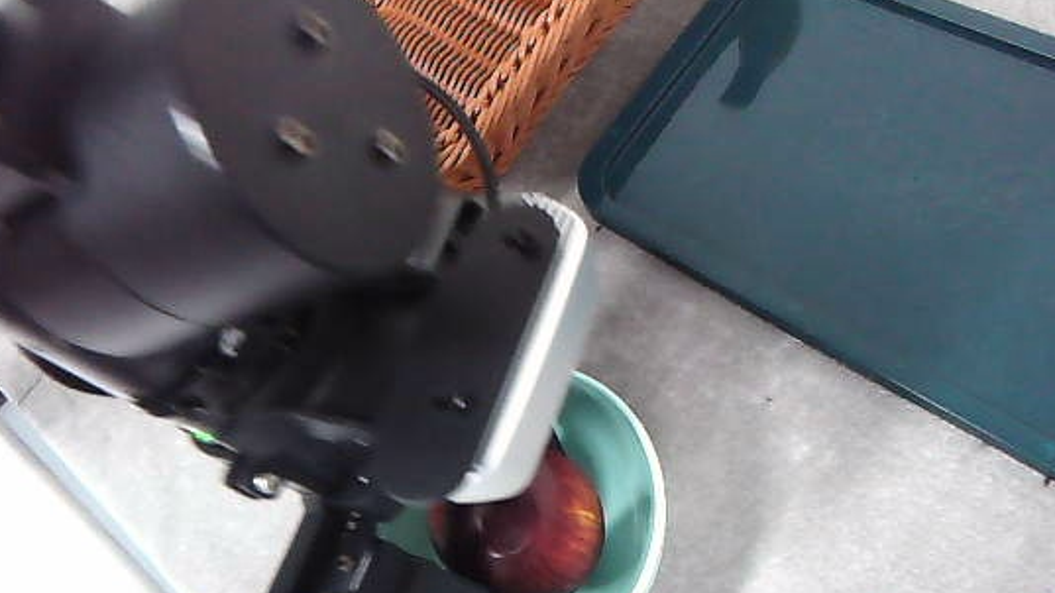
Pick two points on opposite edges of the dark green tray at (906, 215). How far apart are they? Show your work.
Real span ≈ 16.5 cm
Edges: (846, 363), (1031, 30)
Span in pixels = √((1031 - 846)² + (363 - 30)²) = 381 px
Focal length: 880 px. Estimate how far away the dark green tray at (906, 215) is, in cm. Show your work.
Distance from the camera = focal length · real span / span in pixels = 880 · 16.5 / 381 = 38.1 cm
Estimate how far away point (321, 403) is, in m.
0.19
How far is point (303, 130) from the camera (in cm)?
14.0
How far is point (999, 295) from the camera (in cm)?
34.2
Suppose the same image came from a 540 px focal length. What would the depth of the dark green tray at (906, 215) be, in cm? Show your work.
Distance from the camera = focal length · real span / span in pixels = 540 · 16.5 / 381 = 23.4 cm
